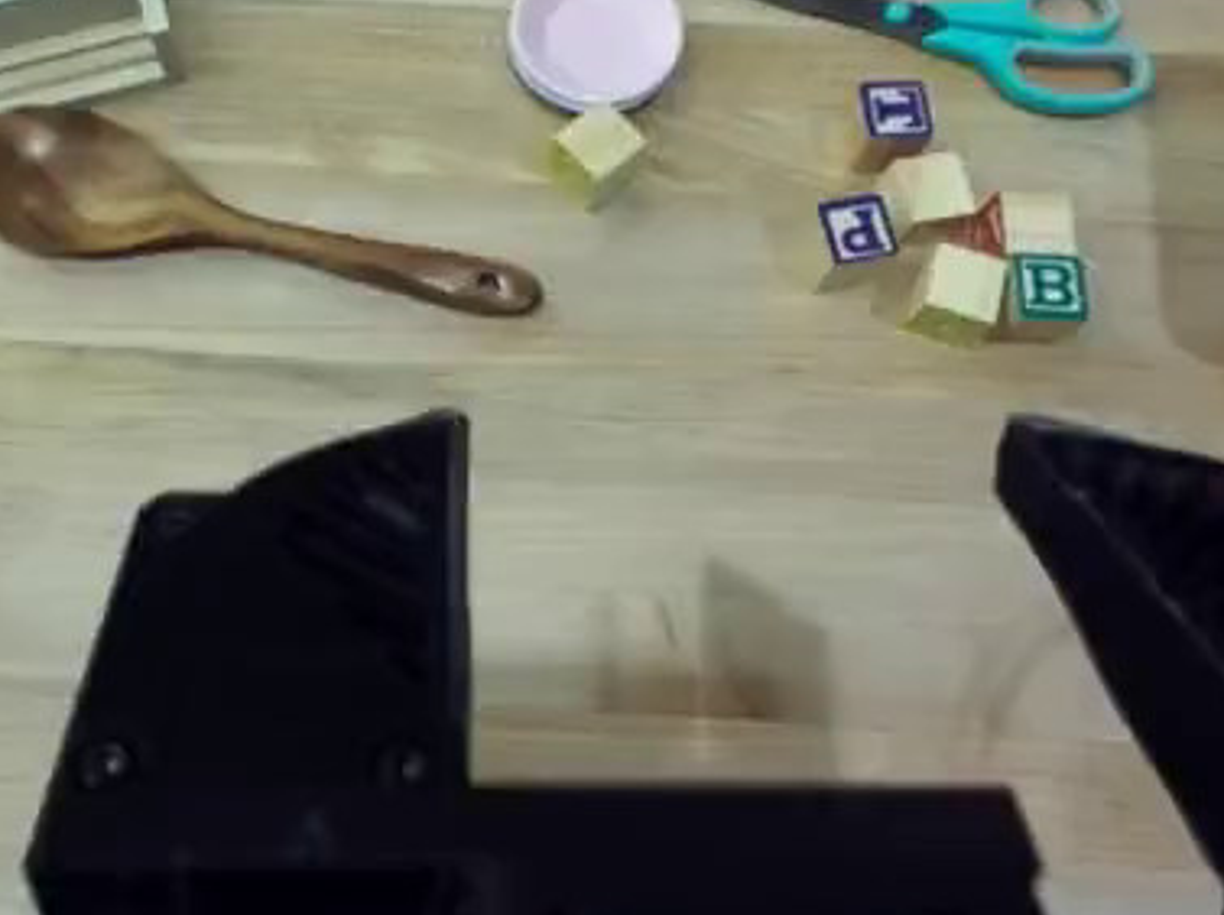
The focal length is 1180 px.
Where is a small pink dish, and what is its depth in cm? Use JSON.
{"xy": [592, 17], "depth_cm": 56.1}
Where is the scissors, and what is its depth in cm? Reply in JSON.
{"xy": [988, 34], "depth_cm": 56.2}
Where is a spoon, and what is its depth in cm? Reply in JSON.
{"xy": [66, 180], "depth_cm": 51.3}
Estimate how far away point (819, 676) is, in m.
0.47
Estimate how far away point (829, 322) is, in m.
0.52
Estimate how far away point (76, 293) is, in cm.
51.5
